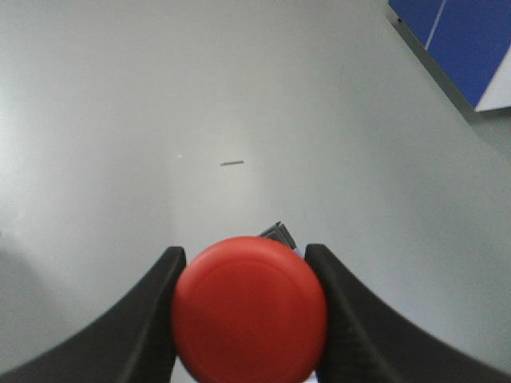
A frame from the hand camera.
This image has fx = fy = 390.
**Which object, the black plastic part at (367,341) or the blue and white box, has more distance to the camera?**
The blue and white box

